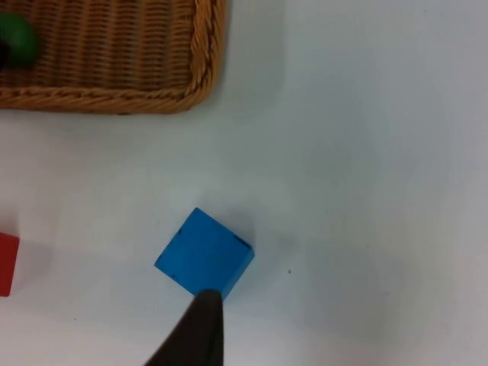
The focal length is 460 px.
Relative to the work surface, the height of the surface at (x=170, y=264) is 4.3 cm.
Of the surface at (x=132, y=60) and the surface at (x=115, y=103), the surface at (x=132, y=60) is lower.
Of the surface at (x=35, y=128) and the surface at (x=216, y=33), the surface at (x=216, y=33) is higher.
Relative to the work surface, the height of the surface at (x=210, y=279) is 4.0 cm.
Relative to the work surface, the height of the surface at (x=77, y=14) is 1.7 cm.
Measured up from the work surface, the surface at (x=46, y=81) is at 1.8 cm.
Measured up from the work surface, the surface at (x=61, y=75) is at 1.8 cm.
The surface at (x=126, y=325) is 0.0 cm above the work surface.
